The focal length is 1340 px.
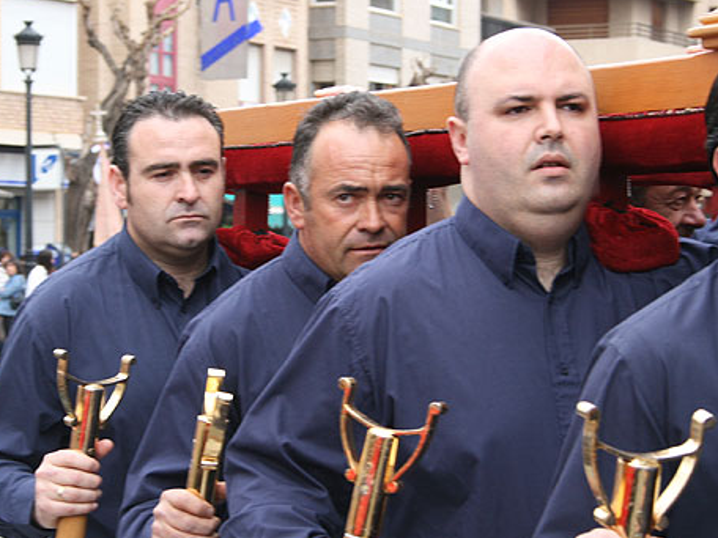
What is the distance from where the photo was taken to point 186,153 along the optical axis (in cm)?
305

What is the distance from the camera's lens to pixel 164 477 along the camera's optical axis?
2.58m

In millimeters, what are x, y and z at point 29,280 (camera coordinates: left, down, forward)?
(3745, 135, 15039)

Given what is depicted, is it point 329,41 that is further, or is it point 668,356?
point 329,41

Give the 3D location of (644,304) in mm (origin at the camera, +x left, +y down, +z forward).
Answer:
(-468, 58, 2213)

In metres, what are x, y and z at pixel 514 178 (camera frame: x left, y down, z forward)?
(-0.25, -0.14, 2.14)

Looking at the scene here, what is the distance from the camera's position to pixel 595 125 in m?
2.16

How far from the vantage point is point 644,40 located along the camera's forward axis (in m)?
34.9

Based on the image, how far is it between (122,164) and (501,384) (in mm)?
1456

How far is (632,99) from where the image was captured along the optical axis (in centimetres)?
223

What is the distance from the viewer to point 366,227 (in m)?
2.60

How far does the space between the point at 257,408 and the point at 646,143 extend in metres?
0.79

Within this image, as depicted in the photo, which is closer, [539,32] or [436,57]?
[539,32]

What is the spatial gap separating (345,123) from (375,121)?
0.20ft

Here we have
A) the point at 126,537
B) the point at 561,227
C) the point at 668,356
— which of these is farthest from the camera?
the point at 126,537

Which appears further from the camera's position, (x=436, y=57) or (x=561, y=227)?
(x=436, y=57)

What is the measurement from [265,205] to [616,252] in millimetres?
1587

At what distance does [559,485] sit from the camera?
5.77 ft

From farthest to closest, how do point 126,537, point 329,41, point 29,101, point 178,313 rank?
point 329,41 > point 29,101 > point 178,313 > point 126,537

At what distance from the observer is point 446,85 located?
259 cm

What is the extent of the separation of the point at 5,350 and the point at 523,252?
4.73 feet

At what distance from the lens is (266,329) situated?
263 centimetres

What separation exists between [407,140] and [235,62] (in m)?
13.8
